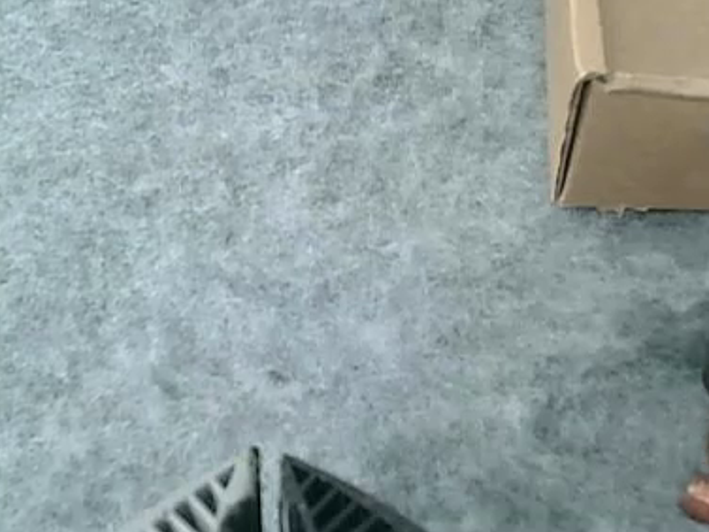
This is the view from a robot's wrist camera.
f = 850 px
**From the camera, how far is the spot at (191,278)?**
190 mm

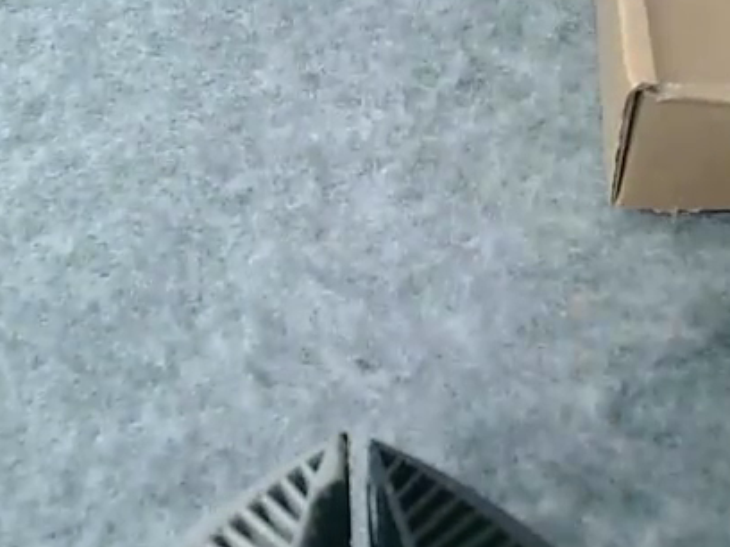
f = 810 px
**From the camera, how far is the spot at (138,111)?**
225 mm

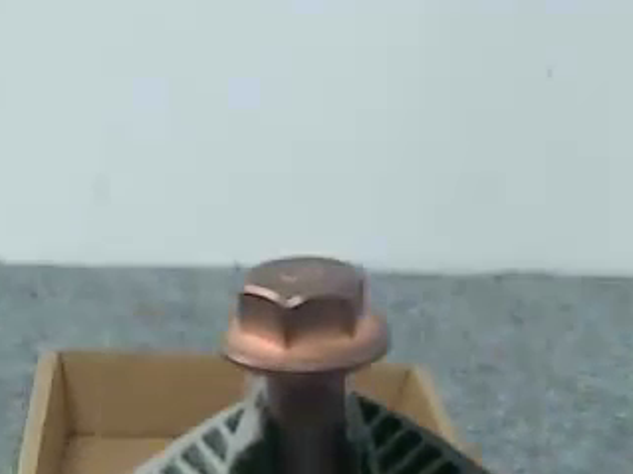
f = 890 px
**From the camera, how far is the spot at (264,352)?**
104 mm

